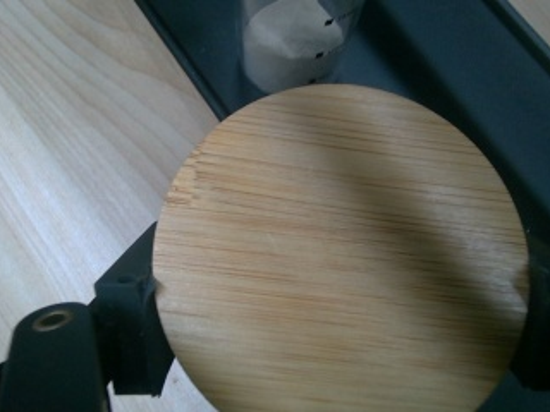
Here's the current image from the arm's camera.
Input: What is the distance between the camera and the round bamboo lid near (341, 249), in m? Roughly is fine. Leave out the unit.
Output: 0.06
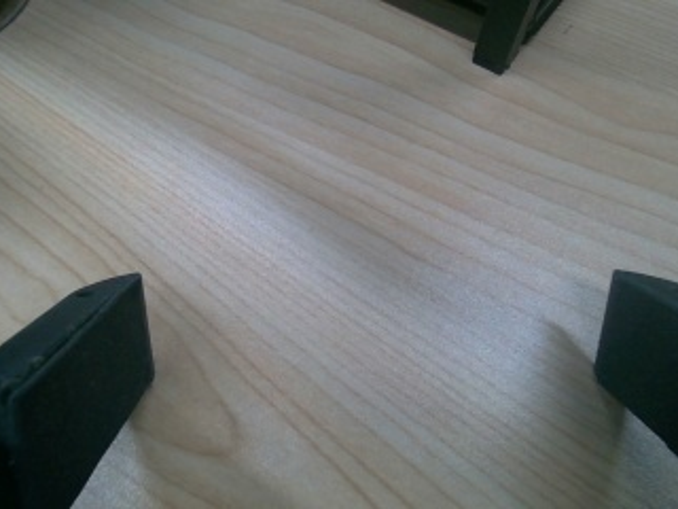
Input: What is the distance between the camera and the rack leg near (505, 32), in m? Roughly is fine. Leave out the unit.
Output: 0.13
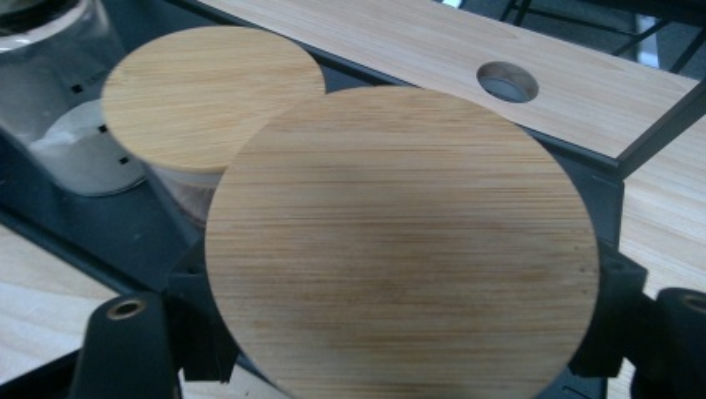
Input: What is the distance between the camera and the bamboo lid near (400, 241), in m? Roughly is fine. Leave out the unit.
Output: 0.06
